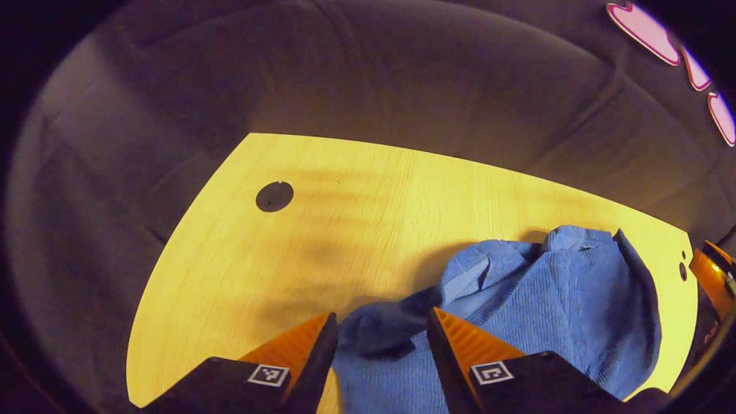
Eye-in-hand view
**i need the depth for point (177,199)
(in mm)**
454 mm

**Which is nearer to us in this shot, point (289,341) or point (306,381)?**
Point (306,381)

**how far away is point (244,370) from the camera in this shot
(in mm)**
66 mm

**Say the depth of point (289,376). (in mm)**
68 mm

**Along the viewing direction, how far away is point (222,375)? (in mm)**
60 mm

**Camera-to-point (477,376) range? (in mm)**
61 mm

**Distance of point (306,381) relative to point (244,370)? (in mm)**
26 mm

